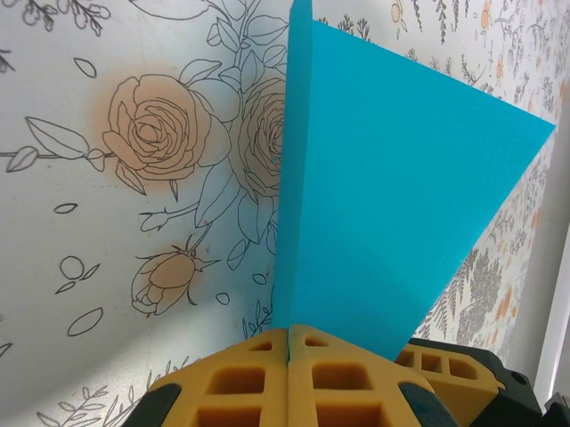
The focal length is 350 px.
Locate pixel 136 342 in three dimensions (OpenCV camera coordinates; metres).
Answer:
(-0.038, 0.034, 0.092)

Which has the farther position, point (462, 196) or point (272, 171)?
point (272, 171)

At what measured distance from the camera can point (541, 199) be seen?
0.557 metres

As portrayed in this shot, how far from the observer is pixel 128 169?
0.083 metres

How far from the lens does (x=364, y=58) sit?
8.6 centimetres

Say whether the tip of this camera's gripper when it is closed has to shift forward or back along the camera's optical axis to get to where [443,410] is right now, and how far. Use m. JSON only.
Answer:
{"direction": "back", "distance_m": 0.039}

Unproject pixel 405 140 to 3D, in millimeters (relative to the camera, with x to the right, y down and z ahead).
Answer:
(32, -19, 90)

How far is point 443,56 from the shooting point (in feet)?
0.648

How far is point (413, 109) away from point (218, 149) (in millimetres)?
53

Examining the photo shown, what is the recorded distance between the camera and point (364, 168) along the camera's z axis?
0.302 feet

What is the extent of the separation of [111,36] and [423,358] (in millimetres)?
159

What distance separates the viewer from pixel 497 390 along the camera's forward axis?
0.131 meters

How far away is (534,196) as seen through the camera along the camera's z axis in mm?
501

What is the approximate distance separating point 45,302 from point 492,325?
0.496 metres

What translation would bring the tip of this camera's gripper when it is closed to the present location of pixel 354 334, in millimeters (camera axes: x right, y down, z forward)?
(21, 3, 16)

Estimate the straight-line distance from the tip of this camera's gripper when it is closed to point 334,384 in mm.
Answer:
23

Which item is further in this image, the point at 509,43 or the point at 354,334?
the point at 509,43

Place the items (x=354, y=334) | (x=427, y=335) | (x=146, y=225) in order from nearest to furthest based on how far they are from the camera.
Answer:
(x=146, y=225) < (x=354, y=334) < (x=427, y=335)

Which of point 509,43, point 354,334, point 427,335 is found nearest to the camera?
point 354,334

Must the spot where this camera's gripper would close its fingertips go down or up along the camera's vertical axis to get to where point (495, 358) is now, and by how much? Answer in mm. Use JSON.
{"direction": "down", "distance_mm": 28}

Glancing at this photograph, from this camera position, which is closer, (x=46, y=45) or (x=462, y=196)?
(x=46, y=45)

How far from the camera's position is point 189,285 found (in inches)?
3.97

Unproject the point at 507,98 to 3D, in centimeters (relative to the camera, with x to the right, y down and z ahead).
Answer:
(20.2, -10.3, 31.1)

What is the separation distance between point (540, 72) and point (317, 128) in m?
0.430

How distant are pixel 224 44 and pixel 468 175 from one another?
7.4 centimetres

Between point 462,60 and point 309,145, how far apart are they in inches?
7.29

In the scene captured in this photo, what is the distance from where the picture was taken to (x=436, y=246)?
99 millimetres
